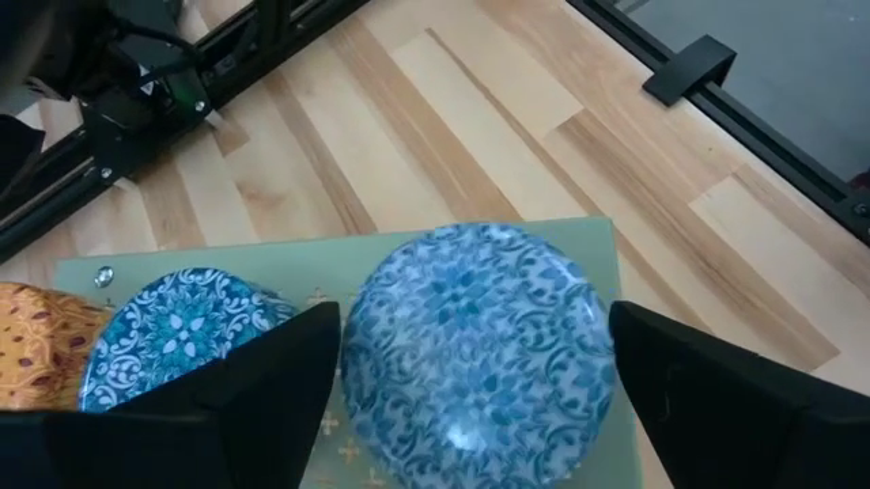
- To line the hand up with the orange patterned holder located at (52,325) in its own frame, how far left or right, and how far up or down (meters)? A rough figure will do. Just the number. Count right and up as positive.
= -0.15, -0.02
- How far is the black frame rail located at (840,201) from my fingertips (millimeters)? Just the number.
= 291
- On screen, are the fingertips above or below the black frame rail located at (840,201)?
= below
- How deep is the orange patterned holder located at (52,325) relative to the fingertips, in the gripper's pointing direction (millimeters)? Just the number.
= 37
